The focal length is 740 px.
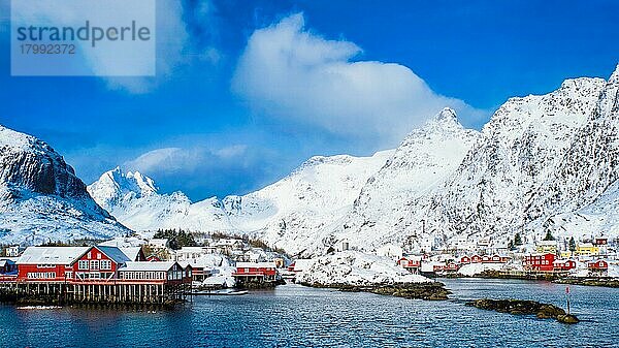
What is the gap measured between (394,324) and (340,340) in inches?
492

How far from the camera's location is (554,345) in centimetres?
6172

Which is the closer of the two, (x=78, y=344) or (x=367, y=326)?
(x=78, y=344)

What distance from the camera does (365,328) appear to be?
239 ft

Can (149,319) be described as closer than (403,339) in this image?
No

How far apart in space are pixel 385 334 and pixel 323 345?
916 cm

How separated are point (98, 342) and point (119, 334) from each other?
16.2ft

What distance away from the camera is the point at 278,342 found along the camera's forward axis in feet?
210

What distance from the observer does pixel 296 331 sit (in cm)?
7012

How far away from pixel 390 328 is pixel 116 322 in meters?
28.0

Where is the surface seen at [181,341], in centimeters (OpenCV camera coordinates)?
(-1110, 1444, 6397)

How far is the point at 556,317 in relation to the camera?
79.4 m

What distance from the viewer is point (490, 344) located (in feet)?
206

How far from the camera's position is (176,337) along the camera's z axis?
218ft

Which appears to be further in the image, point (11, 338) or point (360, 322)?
point (360, 322)

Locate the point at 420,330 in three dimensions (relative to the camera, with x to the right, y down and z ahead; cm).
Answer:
(1064, 1504, 7100)

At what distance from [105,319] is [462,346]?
127 feet

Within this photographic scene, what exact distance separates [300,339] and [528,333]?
21.6 metres

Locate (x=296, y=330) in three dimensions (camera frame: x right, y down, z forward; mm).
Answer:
(-1235, 15013, 70875)

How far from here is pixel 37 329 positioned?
233 ft

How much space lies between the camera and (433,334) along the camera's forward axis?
68812mm
